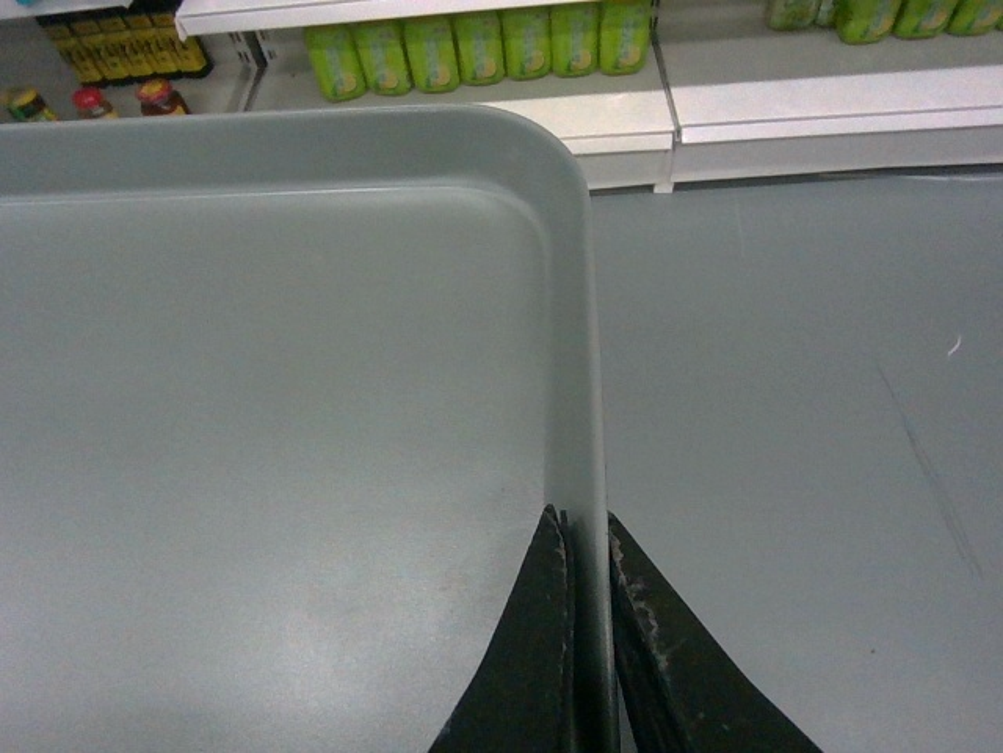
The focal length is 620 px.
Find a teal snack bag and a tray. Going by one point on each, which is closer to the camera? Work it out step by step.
Teal snack bag: at (430, 46), depth ~ 122.8 cm
Tray: at (301, 367), depth ~ 12.7 cm
Depths: 12.7 < 122.8
Closer: tray
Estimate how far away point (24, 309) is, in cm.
13.8
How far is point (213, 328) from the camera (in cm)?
13.3
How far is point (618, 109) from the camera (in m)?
1.231
